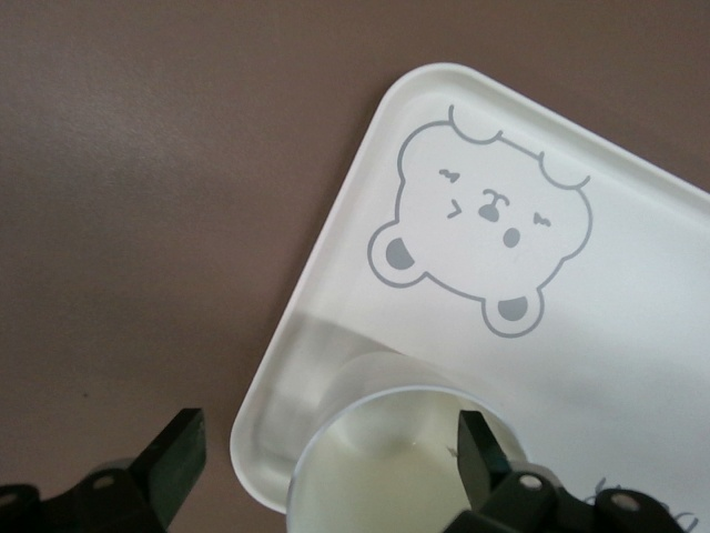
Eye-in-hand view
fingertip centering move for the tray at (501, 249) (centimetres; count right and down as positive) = [+8.1, -6.9]
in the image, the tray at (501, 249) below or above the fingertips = above
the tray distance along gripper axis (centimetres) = 5.3
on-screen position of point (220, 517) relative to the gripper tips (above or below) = below
